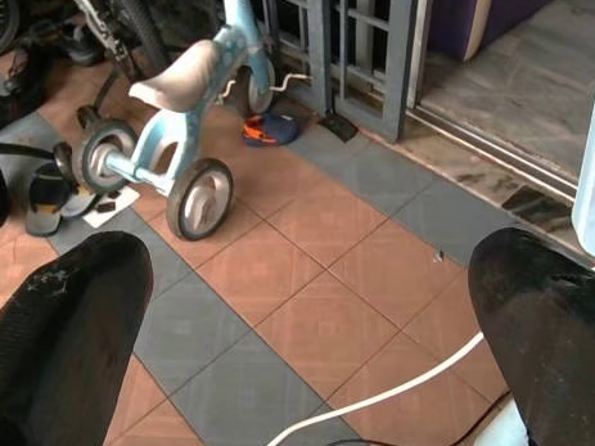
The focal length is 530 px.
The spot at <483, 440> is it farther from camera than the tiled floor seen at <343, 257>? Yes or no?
no
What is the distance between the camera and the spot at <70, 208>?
46in
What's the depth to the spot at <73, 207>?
46in
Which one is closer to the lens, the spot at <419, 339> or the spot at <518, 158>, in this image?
the spot at <419, 339>
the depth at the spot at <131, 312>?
4in
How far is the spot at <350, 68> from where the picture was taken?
48in
